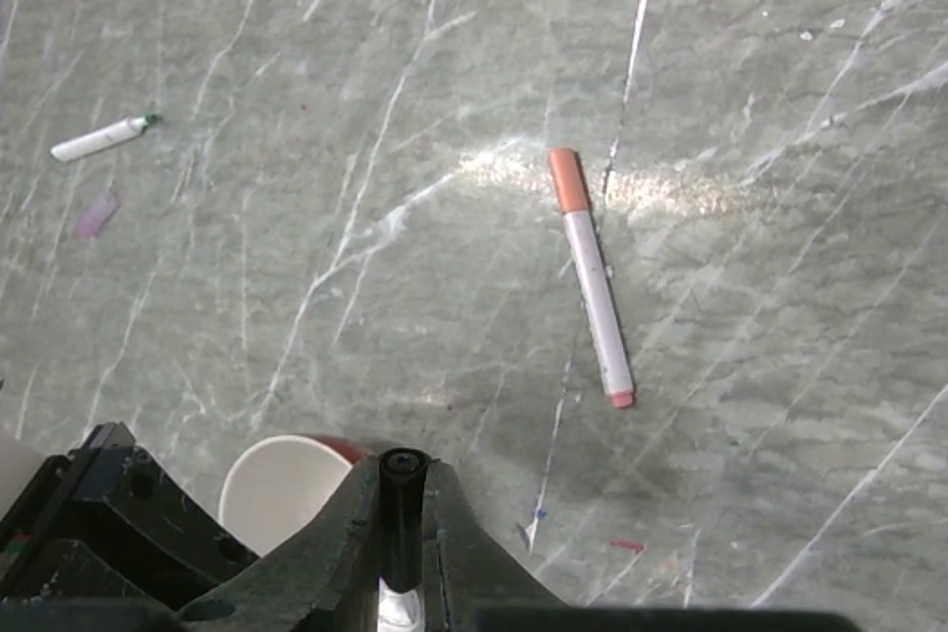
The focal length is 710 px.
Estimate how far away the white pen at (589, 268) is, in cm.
33.0
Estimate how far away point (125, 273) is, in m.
0.505
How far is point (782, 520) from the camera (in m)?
0.306
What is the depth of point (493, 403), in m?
0.370
